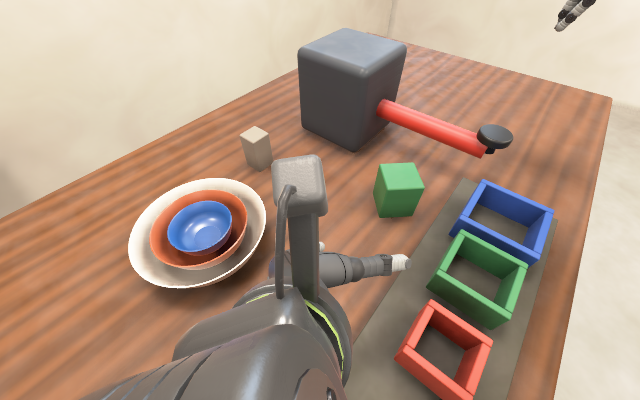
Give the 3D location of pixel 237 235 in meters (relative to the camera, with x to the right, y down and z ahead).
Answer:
(-0.129, 0.055, 0.414)

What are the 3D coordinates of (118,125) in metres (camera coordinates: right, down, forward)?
(-1.045, -0.386, 1.375)

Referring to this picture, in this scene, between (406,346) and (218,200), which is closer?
(406,346)

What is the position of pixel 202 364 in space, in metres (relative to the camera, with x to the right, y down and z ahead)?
(-0.028, 0.040, 0.064)

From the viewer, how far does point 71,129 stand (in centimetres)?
123.3

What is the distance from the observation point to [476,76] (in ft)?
2.640

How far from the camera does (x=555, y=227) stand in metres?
0.430

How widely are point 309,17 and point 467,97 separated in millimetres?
1772

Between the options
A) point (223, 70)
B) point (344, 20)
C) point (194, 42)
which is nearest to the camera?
point (194, 42)

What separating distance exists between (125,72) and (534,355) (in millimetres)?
1745

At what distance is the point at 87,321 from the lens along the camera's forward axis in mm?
351

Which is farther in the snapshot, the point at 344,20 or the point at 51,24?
the point at 344,20

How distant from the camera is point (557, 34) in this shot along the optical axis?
7.131 feet

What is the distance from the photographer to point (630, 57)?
2002 mm

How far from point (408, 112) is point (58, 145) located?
1.556 m

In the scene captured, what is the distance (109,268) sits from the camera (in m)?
0.400

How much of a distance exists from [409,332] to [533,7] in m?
3.027

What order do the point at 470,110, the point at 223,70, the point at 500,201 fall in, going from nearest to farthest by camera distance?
the point at 500,201 → the point at 470,110 → the point at 223,70

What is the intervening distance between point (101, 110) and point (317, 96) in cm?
132.1

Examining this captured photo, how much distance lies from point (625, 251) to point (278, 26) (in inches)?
93.93

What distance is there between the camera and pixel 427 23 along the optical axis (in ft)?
8.900

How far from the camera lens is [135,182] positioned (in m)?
0.515

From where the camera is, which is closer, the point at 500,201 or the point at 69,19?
the point at 500,201
